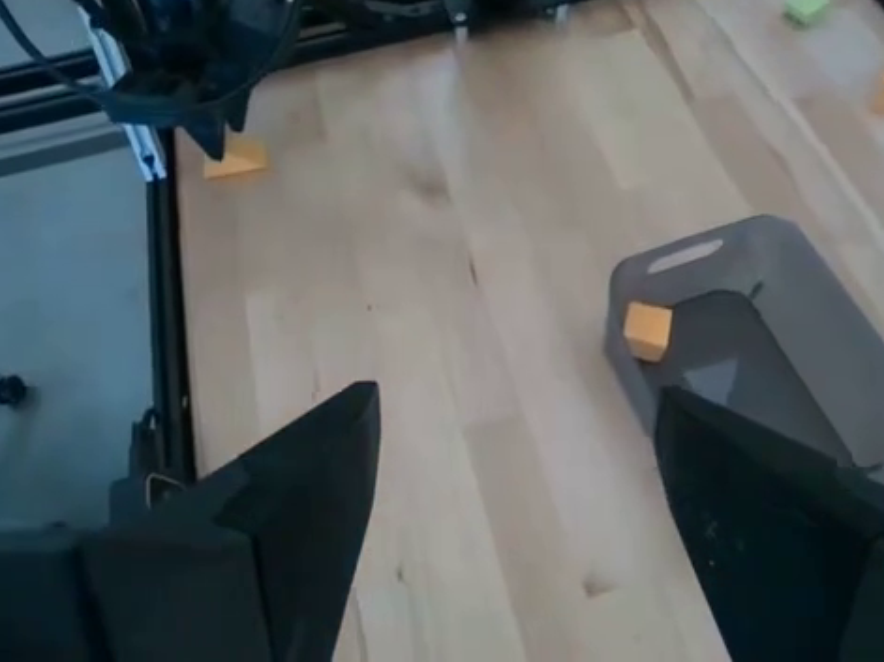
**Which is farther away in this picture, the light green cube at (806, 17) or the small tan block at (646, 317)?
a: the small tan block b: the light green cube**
b

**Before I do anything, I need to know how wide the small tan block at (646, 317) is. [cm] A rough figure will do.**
3 cm

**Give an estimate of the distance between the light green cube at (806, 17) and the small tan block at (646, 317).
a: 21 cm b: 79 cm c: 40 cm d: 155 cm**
c

